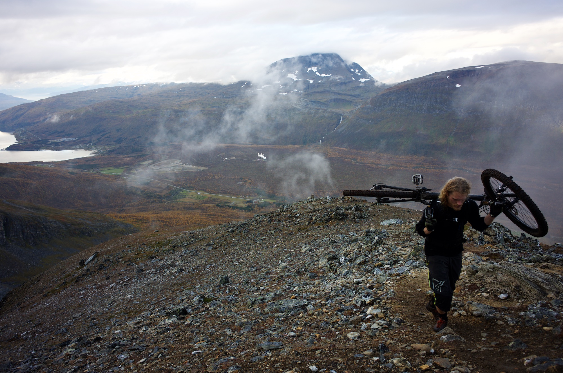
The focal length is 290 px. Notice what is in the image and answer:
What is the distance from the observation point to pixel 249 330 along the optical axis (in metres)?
9.01

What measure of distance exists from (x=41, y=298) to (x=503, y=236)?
1342 inches

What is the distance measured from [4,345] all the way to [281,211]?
19707 millimetres

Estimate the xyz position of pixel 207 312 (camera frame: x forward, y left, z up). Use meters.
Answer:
(11.74, 2.96, -5.06)

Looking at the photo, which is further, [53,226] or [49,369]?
[53,226]

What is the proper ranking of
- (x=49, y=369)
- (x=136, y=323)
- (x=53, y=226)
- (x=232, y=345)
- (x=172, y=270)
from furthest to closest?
1. (x=53, y=226)
2. (x=172, y=270)
3. (x=136, y=323)
4. (x=49, y=369)
5. (x=232, y=345)

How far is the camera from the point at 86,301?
20.4 meters

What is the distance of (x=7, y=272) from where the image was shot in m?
42.5

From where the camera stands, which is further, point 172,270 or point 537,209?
point 172,270

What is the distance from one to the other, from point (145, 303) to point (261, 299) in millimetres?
8385

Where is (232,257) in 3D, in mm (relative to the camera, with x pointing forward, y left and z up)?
(20016, 3345, -4858)

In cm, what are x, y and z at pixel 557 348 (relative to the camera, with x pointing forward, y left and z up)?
(507, -479, -282)

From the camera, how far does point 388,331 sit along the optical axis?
22.7 feet

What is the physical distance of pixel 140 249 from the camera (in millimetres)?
29953

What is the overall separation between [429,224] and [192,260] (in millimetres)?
19292

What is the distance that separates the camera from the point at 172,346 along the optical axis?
916 cm

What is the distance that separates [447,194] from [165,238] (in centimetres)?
3327

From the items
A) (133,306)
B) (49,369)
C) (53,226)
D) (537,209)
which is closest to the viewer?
(537,209)

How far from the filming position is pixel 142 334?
35.7ft

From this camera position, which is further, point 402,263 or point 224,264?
point 224,264

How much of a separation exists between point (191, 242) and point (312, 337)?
22.3 m

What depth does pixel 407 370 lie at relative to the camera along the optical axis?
543 cm

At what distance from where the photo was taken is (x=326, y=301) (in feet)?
31.8
